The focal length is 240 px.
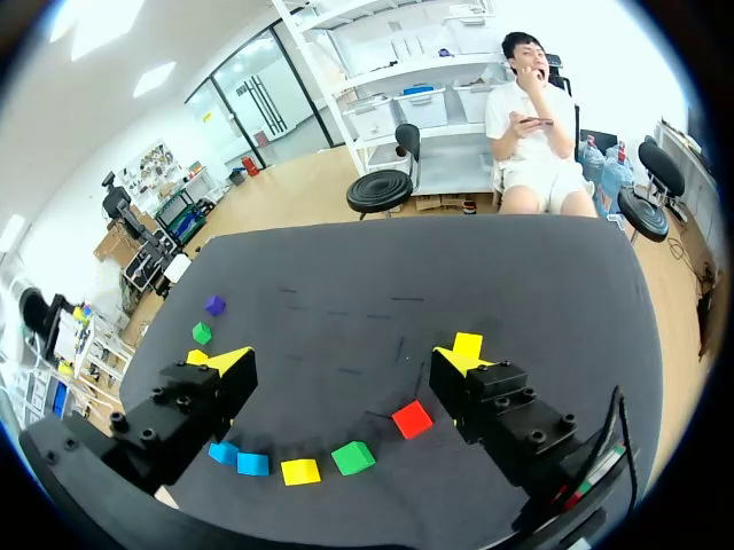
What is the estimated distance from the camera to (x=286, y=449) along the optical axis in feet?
0.76

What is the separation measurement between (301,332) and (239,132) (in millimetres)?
4614

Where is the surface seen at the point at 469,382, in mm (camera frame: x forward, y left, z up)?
(68, -40, -39)

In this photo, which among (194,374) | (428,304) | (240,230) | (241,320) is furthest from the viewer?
(240,230)

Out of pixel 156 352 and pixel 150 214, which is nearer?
pixel 156 352

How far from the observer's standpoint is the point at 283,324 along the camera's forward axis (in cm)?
38.2

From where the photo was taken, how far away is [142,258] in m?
2.94

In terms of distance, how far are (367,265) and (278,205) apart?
253.8 centimetres

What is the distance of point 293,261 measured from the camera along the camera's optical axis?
48.9 centimetres

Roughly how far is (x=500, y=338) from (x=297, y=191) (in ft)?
9.15

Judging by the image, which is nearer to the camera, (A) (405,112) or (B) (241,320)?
(B) (241,320)

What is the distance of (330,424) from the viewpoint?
243 millimetres

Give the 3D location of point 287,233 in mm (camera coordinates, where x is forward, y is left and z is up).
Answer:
(579, 156, 81)

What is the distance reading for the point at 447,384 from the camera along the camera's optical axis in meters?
0.08

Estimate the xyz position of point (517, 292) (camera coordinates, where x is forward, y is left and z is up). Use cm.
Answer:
(26.1, -21.8, -3.5)

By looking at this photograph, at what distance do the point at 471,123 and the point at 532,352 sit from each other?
1.34m

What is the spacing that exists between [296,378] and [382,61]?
195.8 cm

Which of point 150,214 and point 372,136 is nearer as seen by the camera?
point 372,136

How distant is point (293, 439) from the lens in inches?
9.49

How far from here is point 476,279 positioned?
0.30m

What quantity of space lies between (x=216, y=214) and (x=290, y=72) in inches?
102.53

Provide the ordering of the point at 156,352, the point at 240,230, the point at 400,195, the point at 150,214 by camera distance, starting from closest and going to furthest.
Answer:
the point at 156,352, the point at 400,195, the point at 240,230, the point at 150,214

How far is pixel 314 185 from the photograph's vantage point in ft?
8.75
